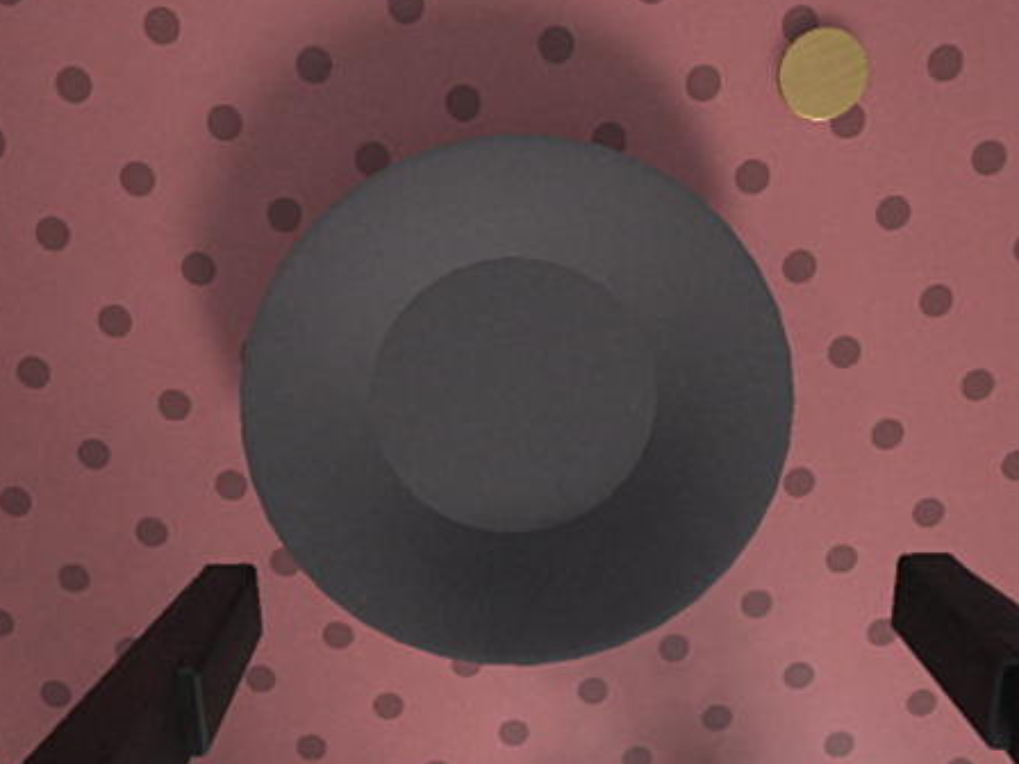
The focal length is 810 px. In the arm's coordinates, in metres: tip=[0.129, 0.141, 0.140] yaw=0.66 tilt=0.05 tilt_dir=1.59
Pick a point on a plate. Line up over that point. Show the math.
Plate: at (517, 399)
Going straight down, the gripper lands at: (525, 392)
Offset right in the picture ≈ -0.003 m
Offset up in the picture ≈ -0.002 m
Picture right, in the arm's axes = (cos(yaw), sin(yaw)) = (cos(0.66), sin(0.66)) = (0.790, 0.613)
Picture up, in the arm's axes = (-sin(yaw), cos(yaw)) = (-0.613, 0.790)
Move = offset right × picture right + offset up × picture up = -0.003 × (0.790, 0.613) + (-0.002) × (-0.613, 0.790) = (-0.001, -0.003) m
New position = tip + move = (0.129, 0.141) + (-0.001, -0.003) = (0.128, 0.138) m
Distance to move = √((-0.001)² + (-0.003)²) = 0.003 m
Already lined up (within 0.02 m)? 0.003 < 0.02, so yes
